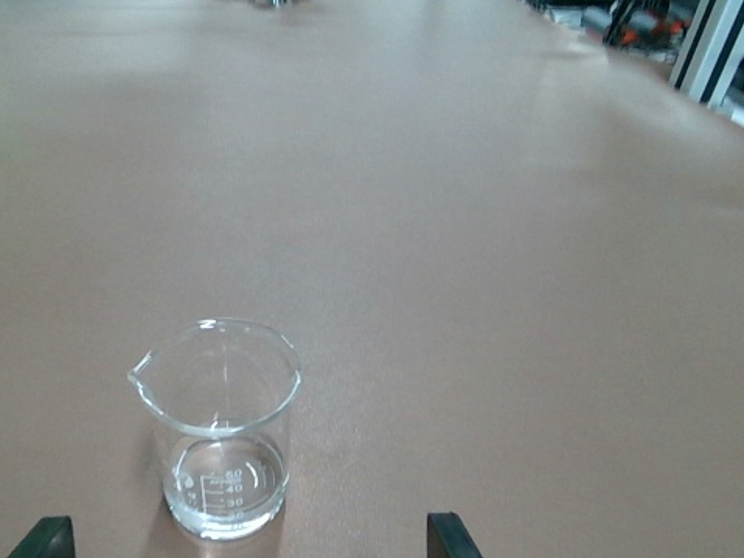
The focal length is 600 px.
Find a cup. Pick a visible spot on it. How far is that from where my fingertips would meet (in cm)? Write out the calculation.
Where the fingertips would meet: pixel (252, 523), depth ≈ 16.4 cm
Cup: pixel (218, 386), depth ≈ 22.7 cm
Forward = object depth - fingertip depth = 22.7 - 16.4 = 6.3 cm
Right of the fingertips ≈ -1.7 cm
Down from the fingertips ≈ -2.9 cm
Straight-line distance = sqrt(forward^2 + right^2 + down^2) = sqrt(6.3^2 + (-1.7)^2 + (-2.9)^2) = 7.1 cm
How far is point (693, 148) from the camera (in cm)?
51.0
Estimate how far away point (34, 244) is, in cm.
35.0
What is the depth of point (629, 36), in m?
0.870
